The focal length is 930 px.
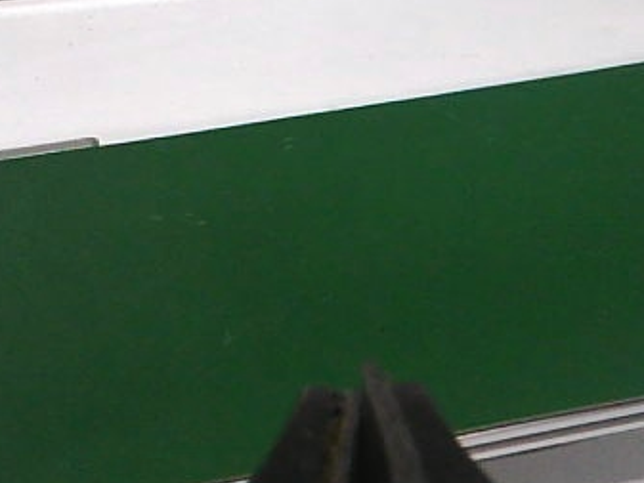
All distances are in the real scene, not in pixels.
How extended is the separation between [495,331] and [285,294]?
0.07 meters

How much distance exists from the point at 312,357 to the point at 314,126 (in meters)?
0.11

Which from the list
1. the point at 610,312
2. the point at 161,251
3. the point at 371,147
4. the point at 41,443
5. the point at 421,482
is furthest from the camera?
the point at 371,147

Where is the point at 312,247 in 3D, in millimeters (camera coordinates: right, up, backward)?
(-3, -2, -345)

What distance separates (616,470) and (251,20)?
30.9cm

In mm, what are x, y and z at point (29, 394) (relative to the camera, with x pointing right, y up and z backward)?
(-96, -50, -312)

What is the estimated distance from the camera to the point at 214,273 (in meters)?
0.34

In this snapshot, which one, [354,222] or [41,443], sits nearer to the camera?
[41,443]

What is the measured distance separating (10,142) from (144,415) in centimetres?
21.7

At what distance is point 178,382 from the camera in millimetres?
313

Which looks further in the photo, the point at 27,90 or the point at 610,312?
the point at 27,90

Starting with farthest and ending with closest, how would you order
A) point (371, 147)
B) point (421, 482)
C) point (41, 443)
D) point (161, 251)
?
1. point (371, 147)
2. point (161, 251)
3. point (41, 443)
4. point (421, 482)

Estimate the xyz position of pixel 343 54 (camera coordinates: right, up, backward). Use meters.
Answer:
(0.011, 0.101, -0.505)

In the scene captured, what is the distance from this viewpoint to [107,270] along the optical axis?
341 millimetres

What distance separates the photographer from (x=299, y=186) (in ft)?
1.19

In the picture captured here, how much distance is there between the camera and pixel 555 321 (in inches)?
12.67

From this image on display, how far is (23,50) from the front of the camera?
1.669 ft

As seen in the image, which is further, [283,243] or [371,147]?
[371,147]

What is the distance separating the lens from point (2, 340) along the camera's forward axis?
0.33 m

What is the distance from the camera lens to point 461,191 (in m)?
0.36

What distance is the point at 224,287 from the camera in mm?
335

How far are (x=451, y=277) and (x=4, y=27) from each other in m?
0.32

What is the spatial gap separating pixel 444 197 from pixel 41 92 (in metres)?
0.24
